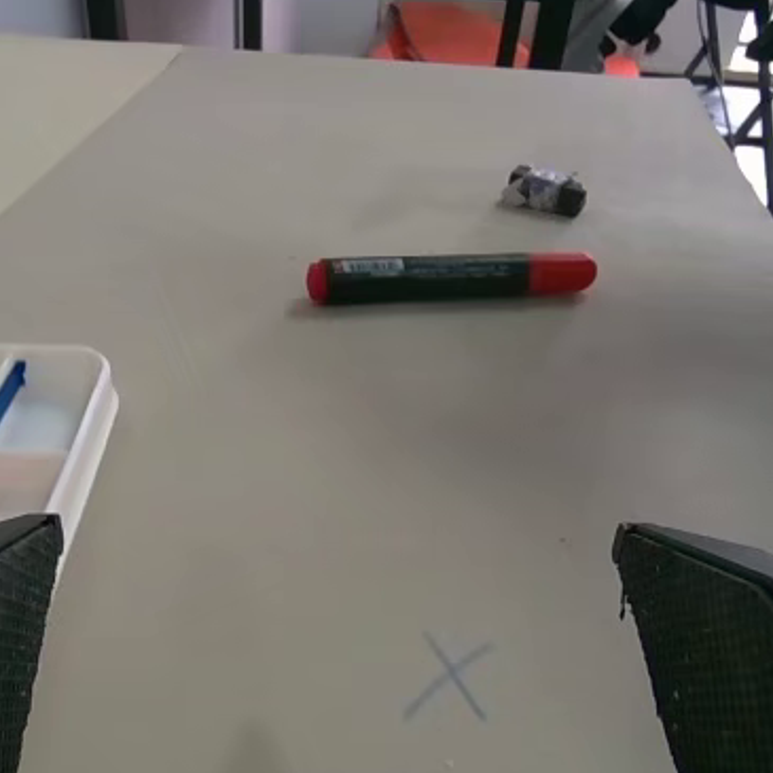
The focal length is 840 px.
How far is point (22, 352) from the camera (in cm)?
28.5
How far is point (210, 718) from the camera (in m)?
0.20
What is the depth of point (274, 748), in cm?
19.2
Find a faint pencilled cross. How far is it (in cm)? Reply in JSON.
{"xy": [450, 674], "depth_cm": 21.1}
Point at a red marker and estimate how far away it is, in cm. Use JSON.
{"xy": [479, 276], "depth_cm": 34.9}
